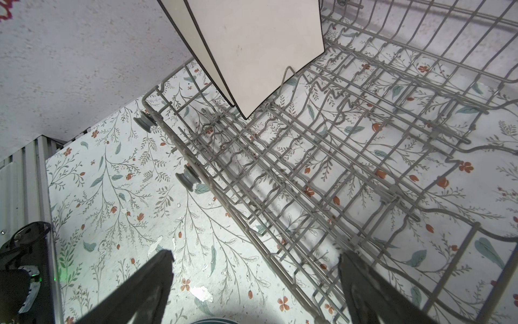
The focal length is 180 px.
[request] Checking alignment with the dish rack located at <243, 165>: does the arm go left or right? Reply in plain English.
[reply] Left, that's it.
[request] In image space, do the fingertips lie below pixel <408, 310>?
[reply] No.
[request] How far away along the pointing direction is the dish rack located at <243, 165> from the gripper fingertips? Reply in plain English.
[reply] 7.6 inches or so.
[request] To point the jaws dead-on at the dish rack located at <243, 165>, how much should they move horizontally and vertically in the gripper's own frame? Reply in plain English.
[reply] Move the gripper 0.7 inches left and 2.1 inches down.
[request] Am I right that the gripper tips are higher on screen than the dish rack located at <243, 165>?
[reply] No.
